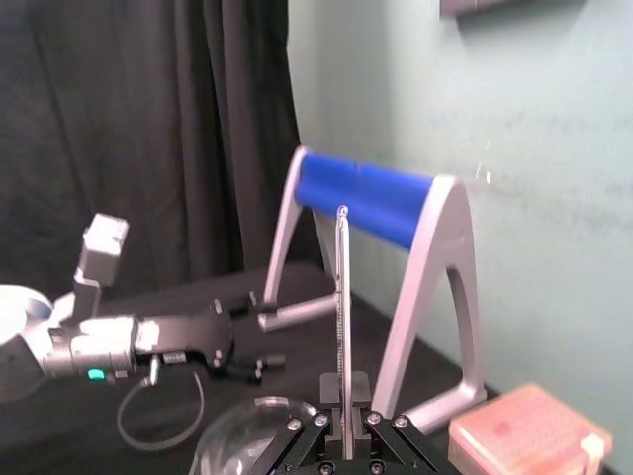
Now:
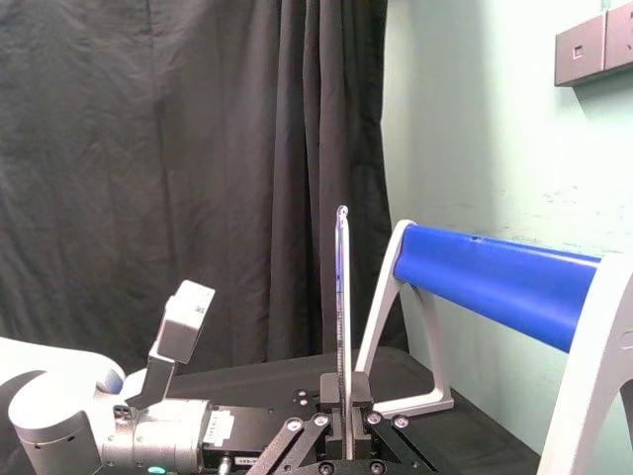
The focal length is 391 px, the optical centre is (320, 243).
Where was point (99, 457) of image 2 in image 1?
[41, 370]
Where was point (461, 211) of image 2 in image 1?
[365, 134]
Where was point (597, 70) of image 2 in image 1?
[472, 7]
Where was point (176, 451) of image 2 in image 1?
[111, 357]
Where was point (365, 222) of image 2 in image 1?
[276, 146]
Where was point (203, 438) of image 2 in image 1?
[134, 345]
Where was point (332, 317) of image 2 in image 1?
[252, 240]
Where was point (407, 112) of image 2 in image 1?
[314, 31]
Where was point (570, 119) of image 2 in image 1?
[452, 50]
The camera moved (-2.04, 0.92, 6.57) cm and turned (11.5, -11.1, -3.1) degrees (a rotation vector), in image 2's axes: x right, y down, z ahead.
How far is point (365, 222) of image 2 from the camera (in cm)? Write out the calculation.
In image 1: (276, 146)
Lens distortion: small
With the camera's turn undone = (276, 146) rotated by (-11.5, 11.1, 3.1) degrees = (355, 227)
Disparity in x = 355 − 365 = -10 px
Pixels from centre = 355 − 320 = 35 px
Depth = (focal length × move right − pixels from centre × move ahead) / disparity = (391 × (-2.04) − 35 × 6.57) / (-10) = (-797.64 − 229.95) / (-10) = -1027.59 / (-10) = 102.8 cm
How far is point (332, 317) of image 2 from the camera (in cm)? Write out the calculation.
In image 1: (252, 240)
Lens distortion: small
With the camera's turn undone = (252, 240) rotated by (-11.5, 11.1, 3.1) degrees = (326, 317)
Disparity in x = 326 − 332 = -6 px, too small to triangulate
Estimated depth ≈ 92.2 cm
